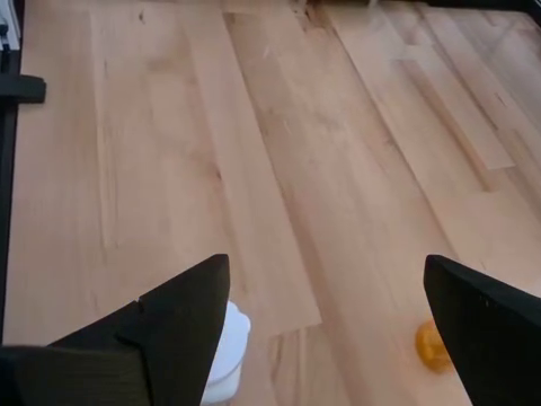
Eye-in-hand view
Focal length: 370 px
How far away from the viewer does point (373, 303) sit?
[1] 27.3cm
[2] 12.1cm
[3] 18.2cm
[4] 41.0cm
1
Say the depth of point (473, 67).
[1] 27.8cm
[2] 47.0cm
2
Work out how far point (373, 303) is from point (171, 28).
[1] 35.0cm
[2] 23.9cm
1
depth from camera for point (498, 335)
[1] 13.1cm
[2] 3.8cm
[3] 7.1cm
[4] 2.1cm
3
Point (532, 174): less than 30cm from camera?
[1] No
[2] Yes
1
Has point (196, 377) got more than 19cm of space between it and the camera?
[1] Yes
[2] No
2
